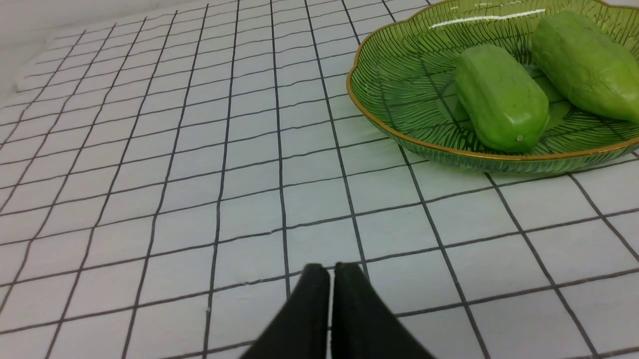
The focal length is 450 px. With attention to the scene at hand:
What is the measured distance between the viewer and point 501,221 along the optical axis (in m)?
0.277

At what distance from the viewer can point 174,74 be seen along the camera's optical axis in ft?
1.663

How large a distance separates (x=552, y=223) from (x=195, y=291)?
217 millimetres

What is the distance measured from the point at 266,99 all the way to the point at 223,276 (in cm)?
20.6

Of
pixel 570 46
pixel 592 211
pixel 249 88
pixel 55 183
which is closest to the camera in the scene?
pixel 592 211

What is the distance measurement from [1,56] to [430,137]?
25.16 inches

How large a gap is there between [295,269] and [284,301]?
2.3 cm

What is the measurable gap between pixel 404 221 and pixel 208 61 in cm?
33.6

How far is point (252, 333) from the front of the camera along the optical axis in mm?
246

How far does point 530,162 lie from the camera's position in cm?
26.6

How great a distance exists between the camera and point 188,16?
0.644 meters

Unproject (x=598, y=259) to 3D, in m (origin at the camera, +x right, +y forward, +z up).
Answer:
(0.151, 0.247, -0.041)

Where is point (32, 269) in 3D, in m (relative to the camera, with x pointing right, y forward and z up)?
(-0.199, 0.312, -0.058)

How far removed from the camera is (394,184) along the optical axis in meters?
0.316

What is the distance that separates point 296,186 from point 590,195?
192 mm

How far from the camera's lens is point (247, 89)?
1.492ft

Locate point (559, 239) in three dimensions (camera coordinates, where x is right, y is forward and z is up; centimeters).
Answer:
(13.7, 26.0, -3.1)

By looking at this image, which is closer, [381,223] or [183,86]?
[381,223]

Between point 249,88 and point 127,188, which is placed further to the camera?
point 249,88

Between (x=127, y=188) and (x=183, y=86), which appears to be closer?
(x=127, y=188)

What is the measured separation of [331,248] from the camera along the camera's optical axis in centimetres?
28.1

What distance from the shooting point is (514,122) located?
29.1 cm

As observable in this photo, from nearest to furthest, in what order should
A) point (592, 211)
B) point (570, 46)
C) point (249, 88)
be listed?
point (592, 211) → point (570, 46) → point (249, 88)
